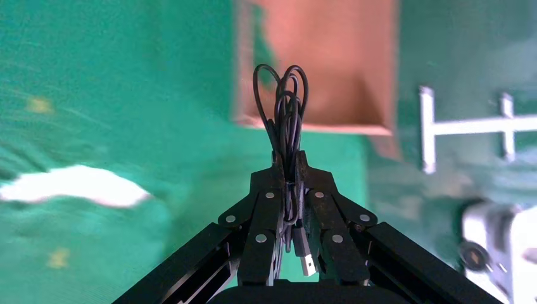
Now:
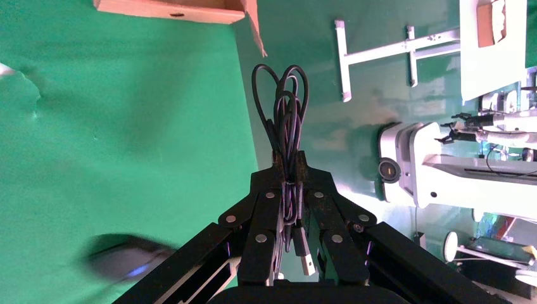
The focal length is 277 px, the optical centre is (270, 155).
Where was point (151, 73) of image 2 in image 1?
hidden
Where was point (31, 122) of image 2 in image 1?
[155, 251]
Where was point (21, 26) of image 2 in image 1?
[167, 149]
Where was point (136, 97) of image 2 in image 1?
hidden
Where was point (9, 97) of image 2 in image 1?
[141, 224]
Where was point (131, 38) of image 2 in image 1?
[264, 153]
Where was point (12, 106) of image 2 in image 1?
[142, 234]
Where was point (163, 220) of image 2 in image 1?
out of view
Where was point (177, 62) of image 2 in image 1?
hidden
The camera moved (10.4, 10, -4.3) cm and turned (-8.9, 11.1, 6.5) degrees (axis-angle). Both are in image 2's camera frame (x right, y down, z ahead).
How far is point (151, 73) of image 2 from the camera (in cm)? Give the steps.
Same point in image 1: hidden, so can't triangulate
Depth by eye ≈ 35.6 cm
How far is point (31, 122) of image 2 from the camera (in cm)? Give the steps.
Same point in image 1: (155, 251)
Lens distortion: small
Corrected for the turn = (155, 251) rotated by (8.9, -11.1, -6.5) degrees = (104, 228)
Shift in y = 228 − 122 = 106 px
Pixels from centre = 228 − 155 = 73 px
Depth = (focal length × move down − pixels from centre × move ahead) ÷ shift = (277 × 10 − 73 × (-4.3)) ÷ 106 = (2770 − (-313.9)) ÷ 106 = 3083.9 ÷ 106 = 29.1 cm
